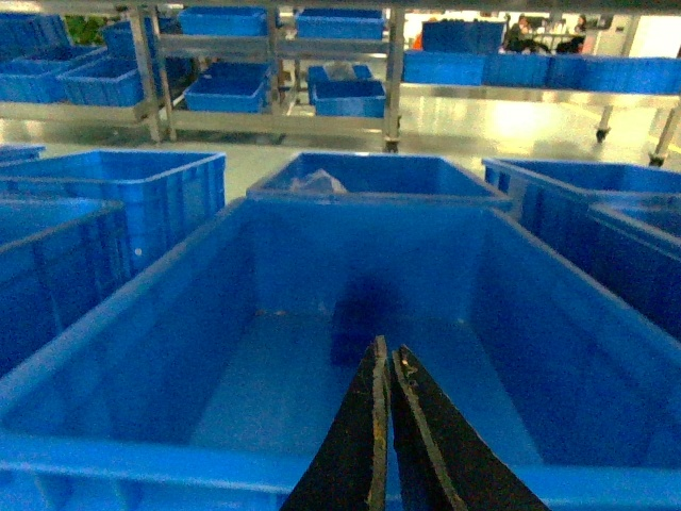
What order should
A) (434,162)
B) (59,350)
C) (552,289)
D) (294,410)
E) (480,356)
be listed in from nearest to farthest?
1. (59,350)
2. (552,289)
3. (294,410)
4. (480,356)
5. (434,162)

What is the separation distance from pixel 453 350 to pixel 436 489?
0.45m

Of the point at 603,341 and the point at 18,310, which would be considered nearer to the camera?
the point at 603,341

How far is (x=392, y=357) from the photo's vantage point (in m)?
0.10

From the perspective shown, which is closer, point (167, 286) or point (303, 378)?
point (167, 286)

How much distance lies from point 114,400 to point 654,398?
0.29 m

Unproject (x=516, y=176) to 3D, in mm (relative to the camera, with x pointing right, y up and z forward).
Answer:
(301, 163, 781)

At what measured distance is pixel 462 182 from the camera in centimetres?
76.2

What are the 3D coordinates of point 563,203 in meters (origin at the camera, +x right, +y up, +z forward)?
(0.305, 0.089, 0.614)

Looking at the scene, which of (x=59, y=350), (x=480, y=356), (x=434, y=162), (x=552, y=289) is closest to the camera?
(x=59, y=350)

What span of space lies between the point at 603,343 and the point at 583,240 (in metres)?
0.33

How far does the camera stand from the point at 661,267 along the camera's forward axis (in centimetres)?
41.3

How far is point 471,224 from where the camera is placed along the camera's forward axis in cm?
52.6

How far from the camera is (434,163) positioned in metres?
0.94

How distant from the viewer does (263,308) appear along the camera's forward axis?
0.57 meters

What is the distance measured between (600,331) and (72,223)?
0.47m

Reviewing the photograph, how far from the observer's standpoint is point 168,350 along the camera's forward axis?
12.06 inches

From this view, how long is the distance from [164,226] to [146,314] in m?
0.46

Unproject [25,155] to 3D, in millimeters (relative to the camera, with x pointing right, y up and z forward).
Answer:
(-715, 242, 940)

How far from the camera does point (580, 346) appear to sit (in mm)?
300

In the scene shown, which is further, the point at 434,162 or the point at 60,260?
the point at 434,162

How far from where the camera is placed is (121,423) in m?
0.24

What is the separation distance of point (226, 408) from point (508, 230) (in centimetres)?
32.9
